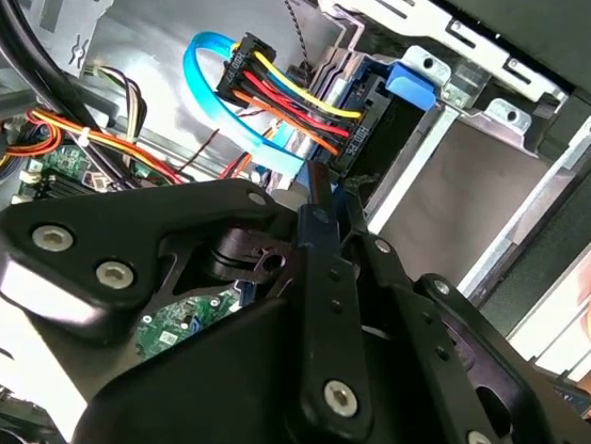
The direct distance between the surface at (x=106, y=332) and the disk at (x=387, y=125) works out to 11.9 cm.
Between the surface at (x=211, y=199) and the disk at (x=387, y=125), the greater distance from the camera belongs to the disk at (x=387, y=125).
Comparing how far the surface at (x=387, y=329) and the surface at (x=400, y=51) are from the camera, the farther is the surface at (x=400, y=51).
Between the surface at (x=431, y=70) and the surface at (x=253, y=259), the one lying at greater depth is the surface at (x=431, y=70).
The surface at (x=241, y=219) lies at roughly 10.3 cm from the camera.
The surface at (x=431, y=70) and the surface at (x=400, y=51) are 1.3 cm apart.
distance from the surface at (x=387, y=329) to the surface at (x=211, y=199) is roughly 5.1 cm
The estimated depth of the surface at (x=106, y=332) from the camera is 6.8 cm.
